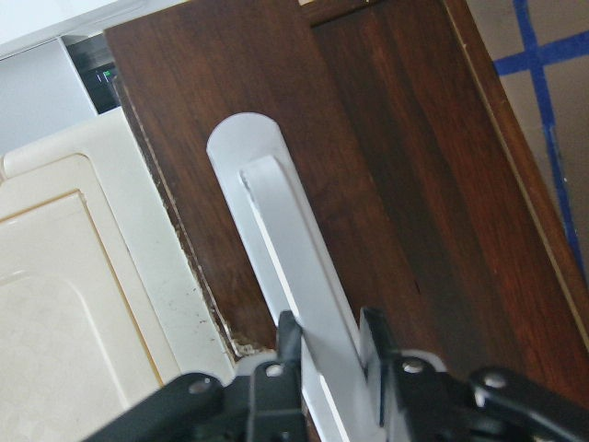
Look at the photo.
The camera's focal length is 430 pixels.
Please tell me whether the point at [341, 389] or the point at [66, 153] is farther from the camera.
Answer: point at [66, 153]
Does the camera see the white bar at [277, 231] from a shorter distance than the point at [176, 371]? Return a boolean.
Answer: true
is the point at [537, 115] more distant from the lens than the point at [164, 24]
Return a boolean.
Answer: true
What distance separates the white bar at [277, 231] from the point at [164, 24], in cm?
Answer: 10.2
